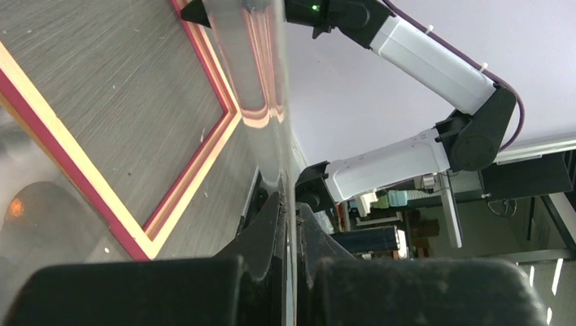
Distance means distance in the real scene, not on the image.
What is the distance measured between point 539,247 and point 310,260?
17.131 feet

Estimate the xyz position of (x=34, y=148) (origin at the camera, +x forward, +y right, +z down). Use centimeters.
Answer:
(29.2, -20.7, -1.2)

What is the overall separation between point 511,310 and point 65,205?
0.349 metres

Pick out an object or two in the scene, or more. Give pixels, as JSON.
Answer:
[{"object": "clear sheet", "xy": [256, 46]}]

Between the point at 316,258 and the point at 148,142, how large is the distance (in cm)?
38.6

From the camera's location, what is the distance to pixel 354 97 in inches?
33.57

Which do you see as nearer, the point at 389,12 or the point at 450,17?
the point at 389,12

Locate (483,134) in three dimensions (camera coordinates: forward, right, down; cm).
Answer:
(48.0, 27.4, -4.0)

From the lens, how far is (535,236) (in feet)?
13.855

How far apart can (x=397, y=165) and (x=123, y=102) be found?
39.9 cm

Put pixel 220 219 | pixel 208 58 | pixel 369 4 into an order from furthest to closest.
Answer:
pixel 208 58 > pixel 220 219 > pixel 369 4

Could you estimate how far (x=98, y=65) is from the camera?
37.4 cm

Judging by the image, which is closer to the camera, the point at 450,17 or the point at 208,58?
the point at 208,58

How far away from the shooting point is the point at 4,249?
0.848 ft

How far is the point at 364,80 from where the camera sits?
819mm

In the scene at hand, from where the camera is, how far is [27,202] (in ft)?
0.915

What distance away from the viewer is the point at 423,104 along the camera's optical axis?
2.758ft

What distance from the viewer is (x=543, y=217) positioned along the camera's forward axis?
13.720ft
